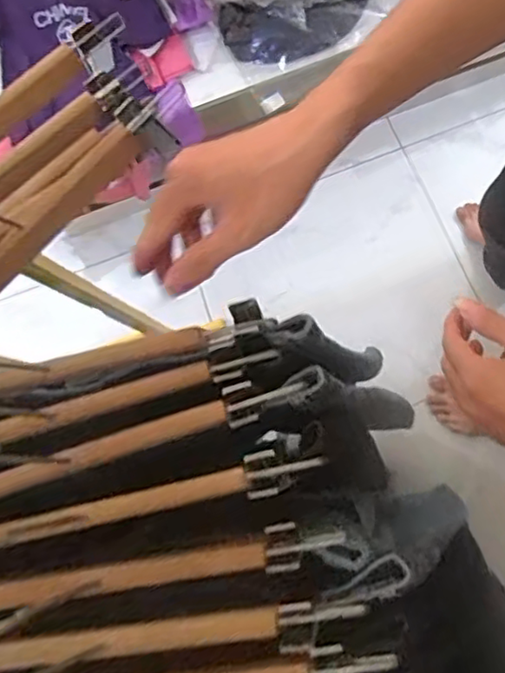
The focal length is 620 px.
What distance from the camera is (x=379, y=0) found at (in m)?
1.180

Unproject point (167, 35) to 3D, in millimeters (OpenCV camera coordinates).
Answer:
(-181, -644, 1258)

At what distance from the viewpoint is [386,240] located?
148.7 centimetres

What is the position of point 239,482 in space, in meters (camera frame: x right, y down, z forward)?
(-0.002, 0.082, 0.415)

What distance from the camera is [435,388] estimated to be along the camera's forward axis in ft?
4.414

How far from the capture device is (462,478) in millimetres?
1322

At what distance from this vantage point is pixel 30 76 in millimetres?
484

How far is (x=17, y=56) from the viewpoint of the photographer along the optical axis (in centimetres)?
130.7

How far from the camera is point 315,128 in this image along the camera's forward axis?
0.347 meters

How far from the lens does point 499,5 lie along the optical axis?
34.4cm

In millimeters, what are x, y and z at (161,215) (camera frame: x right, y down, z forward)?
(-55, -80, 399)

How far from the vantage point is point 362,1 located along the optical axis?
1176mm
